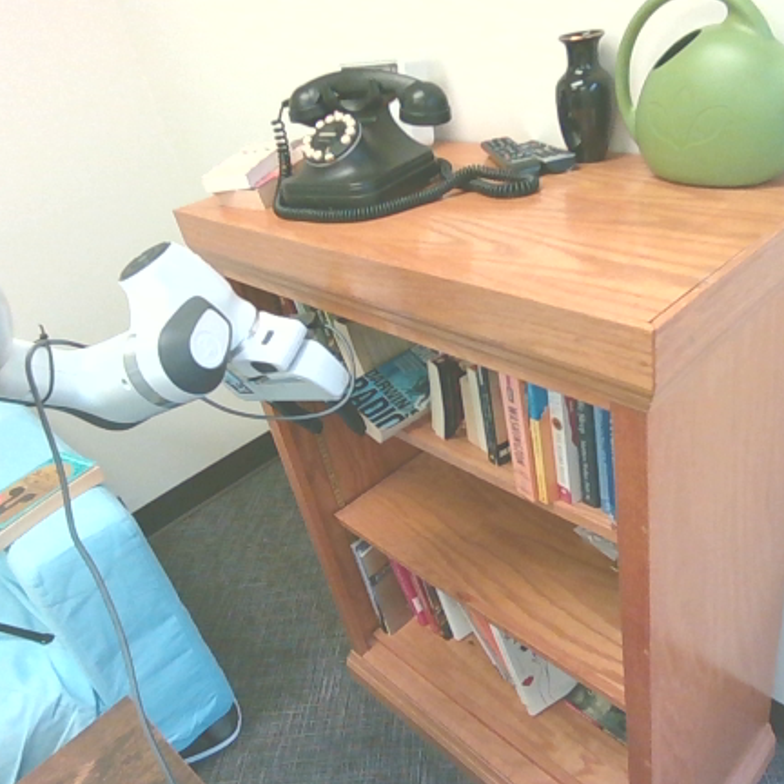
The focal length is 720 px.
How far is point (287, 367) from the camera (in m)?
0.816
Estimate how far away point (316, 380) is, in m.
0.836
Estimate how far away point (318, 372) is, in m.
0.839
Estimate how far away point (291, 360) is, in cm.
81.9
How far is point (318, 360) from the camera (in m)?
0.840
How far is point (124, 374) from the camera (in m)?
0.729
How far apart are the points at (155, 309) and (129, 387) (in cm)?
8.4
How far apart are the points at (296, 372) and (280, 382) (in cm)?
6.9
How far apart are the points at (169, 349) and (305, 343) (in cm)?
16.9
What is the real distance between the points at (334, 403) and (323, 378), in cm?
7.1
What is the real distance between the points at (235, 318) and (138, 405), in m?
0.141
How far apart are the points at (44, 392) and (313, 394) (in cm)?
28.6
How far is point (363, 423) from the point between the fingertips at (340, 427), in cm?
4.9
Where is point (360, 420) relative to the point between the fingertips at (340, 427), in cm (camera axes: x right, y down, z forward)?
3.4, -1.1, -4.0
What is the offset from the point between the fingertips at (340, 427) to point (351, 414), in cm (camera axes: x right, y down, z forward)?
2.5, -1.9, -5.8
